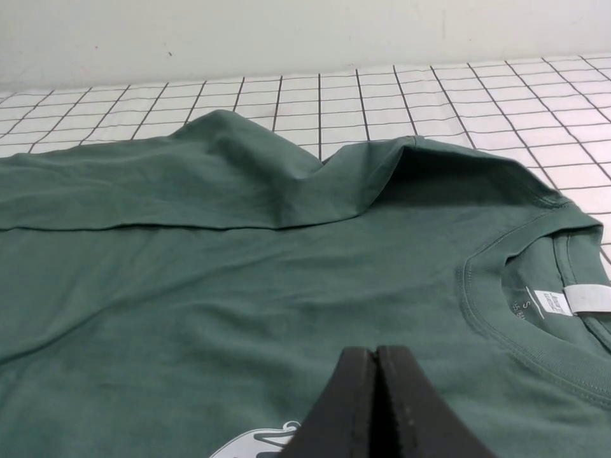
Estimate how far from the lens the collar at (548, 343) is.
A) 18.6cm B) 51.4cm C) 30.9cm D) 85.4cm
C

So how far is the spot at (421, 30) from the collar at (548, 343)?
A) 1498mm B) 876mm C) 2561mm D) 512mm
D

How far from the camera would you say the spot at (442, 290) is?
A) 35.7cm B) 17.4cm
A

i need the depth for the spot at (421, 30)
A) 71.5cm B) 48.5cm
A

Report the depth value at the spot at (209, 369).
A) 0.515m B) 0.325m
B

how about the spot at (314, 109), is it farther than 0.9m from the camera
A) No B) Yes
A

